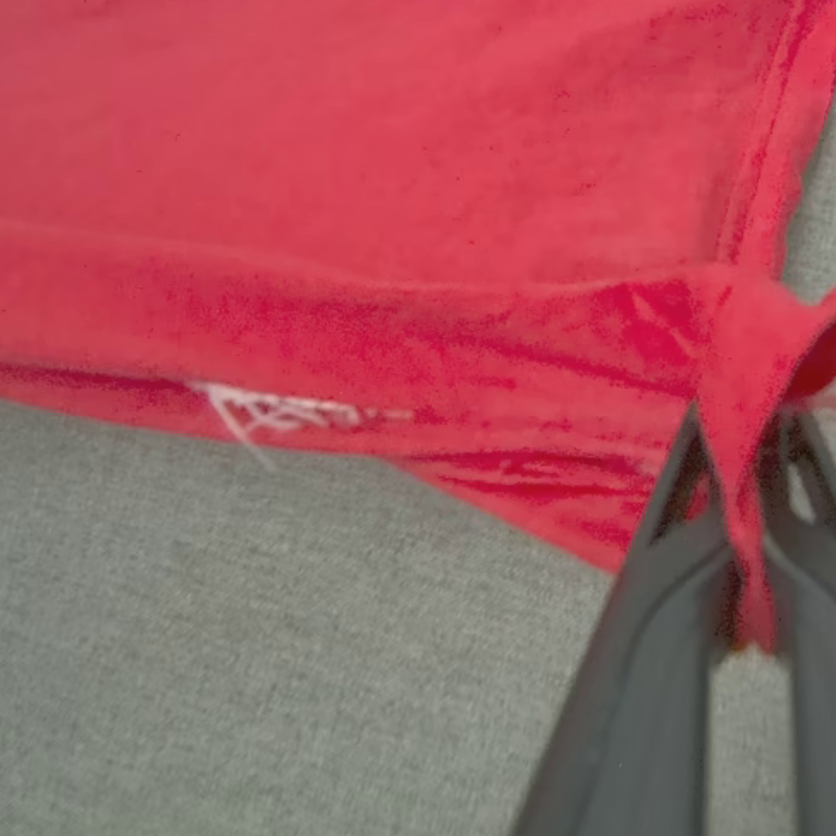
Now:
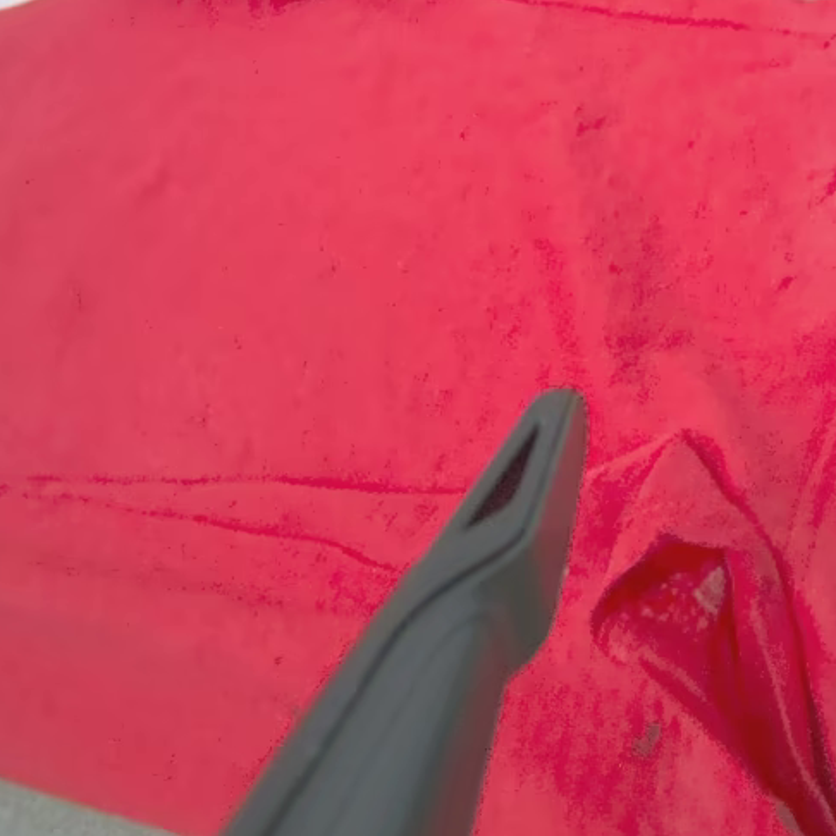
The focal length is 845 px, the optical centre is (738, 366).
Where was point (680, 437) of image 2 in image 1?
moved
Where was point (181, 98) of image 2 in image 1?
out of view
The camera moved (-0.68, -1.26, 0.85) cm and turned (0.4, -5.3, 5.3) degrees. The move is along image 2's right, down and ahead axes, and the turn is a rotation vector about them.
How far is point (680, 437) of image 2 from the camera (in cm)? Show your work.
In image 1: it moved, so can't triangulate
Depth by eye ≈ 17.7 cm
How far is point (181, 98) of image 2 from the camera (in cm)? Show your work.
In image 1: out of view, so can't triangulate
Depth by eye ≈ 25.2 cm
